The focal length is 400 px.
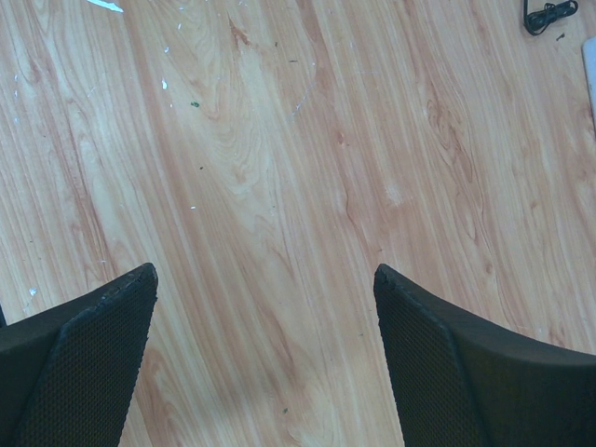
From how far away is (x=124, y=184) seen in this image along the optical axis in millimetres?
268

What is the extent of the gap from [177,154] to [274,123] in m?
0.078

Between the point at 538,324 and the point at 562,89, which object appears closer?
the point at 538,324

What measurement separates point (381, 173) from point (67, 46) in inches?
9.88

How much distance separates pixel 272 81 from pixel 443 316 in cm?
25.8

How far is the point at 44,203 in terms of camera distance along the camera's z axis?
250 millimetres

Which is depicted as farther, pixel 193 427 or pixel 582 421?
pixel 193 427

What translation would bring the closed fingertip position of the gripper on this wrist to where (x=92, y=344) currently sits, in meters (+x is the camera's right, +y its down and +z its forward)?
(-0.038, 0.011, -0.053)

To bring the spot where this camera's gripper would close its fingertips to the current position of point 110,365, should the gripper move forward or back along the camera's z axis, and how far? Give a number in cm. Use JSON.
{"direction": "back", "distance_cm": 4.3}

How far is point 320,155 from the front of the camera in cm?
32.1

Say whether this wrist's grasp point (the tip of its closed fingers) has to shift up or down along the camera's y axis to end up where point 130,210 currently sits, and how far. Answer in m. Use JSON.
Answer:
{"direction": "up", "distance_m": 0.027}

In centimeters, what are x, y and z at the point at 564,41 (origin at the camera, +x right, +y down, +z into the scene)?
(27.8, -19.0, 42.5)

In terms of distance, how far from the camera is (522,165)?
1.291 ft

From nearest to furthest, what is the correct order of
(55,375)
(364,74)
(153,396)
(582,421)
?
(582,421) < (55,375) < (153,396) < (364,74)

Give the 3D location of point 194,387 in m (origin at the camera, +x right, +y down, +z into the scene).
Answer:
(-0.072, 0.114, 0.275)

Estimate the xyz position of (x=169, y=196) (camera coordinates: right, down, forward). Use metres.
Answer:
(-0.091, -0.019, 0.278)

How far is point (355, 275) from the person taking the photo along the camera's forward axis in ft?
1.062

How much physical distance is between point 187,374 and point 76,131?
0.181m

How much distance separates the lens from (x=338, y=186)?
324 millimetres

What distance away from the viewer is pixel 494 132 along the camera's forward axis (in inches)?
15.13

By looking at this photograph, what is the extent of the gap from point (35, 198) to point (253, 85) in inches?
6.76

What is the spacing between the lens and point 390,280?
12.7 centimetres

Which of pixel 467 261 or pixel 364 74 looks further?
pixel 467 261

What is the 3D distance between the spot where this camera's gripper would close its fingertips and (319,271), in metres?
0.168

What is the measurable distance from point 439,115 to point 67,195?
0.308 m

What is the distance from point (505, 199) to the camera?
383mm

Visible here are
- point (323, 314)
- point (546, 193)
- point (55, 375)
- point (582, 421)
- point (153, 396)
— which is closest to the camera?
point (582, 421)
